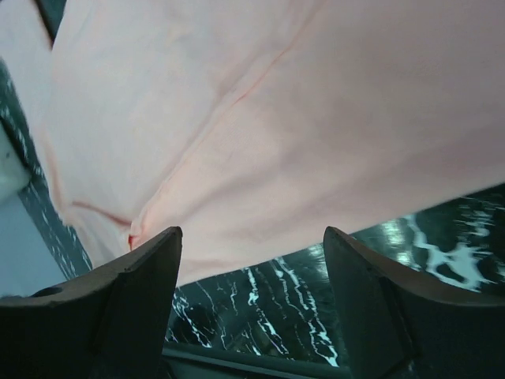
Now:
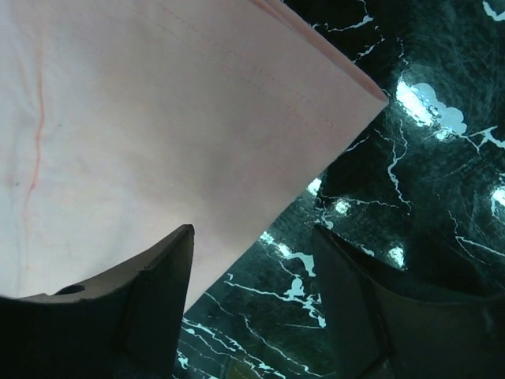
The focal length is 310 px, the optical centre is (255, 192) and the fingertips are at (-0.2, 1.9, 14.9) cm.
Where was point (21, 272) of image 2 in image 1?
[177, 163]
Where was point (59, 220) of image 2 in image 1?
[242, 132]
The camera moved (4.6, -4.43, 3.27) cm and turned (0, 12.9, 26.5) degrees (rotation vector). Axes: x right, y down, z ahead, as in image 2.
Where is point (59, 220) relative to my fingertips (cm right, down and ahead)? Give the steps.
In image 1: (242, 132)
Lens distortion: small
With the camera's turn undone = (242, 132) rotated by (0, -12.9, -26.5) degrees = (146, 158)
Disparity in x = 146 - 59 = 87 px
Pixels from centre = 146 - 255 = -109 px
Depth = (focal length * move right - pixels from centre * move ahead) / disparity = (310 * 4.6 - (-109) * 3.27) / 87 = (1426 - (-356.43)) / 87 = 1782.43 / 87 = 20.5 cm
Right of the camera ≈ -13.1 cm
Down from the camera ≈ 1.9 cm
Offset = (right, down, depth) - fingertips = (-13.1, 1.9, 20.5) - (-0.2, 1.9, 14.9) = (-12.9, 0.0, 5.6) cm
Would closing now pinch that exact spot? no
